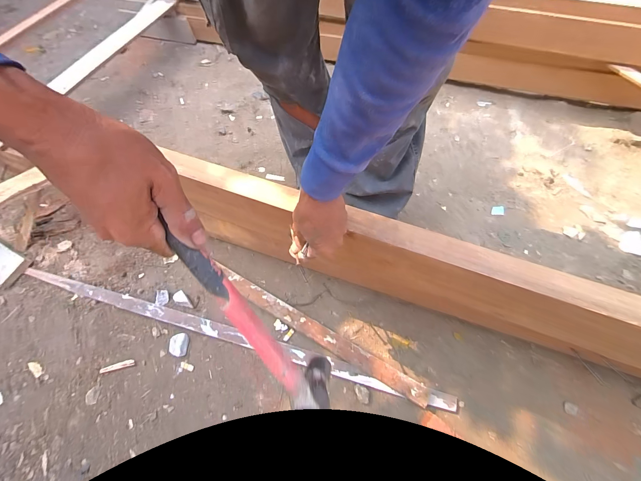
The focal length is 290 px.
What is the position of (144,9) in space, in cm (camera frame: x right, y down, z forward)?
(-65.6, -86.2, 108.2)

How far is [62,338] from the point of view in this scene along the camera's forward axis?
0.657m

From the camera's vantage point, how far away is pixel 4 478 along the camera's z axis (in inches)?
20.68

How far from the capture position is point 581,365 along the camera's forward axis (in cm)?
57.2

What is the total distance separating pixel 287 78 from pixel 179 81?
0.819 meters

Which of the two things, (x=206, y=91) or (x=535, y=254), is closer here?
(x=535, y=254)

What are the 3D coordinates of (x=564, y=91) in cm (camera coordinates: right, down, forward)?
(84.3, -51.6, 100.6)

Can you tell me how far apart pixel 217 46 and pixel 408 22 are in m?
1.275

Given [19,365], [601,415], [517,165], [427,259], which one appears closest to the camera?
[427,259]

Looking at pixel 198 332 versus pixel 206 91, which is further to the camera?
pixel 206 91

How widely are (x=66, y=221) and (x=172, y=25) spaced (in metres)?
0.910

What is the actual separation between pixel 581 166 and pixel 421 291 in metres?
0.702

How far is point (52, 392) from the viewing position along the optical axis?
0.602 m

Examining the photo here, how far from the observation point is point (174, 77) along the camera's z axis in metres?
1.127

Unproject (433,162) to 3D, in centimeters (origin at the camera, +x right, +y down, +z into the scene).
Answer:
(34.5, -23.8, 88.8)

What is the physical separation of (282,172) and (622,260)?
2.853 feet

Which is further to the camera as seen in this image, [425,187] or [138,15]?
[138,15]

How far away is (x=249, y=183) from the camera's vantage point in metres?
0.519

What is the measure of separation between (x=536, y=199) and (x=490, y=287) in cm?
51.7

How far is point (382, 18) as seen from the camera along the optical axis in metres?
0.214

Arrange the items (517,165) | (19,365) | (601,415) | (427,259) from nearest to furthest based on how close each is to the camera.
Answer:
(427,259) < (601,415) < (19,365) < (517,165)

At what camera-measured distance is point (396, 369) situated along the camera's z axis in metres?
0.593

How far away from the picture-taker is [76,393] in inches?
23.67
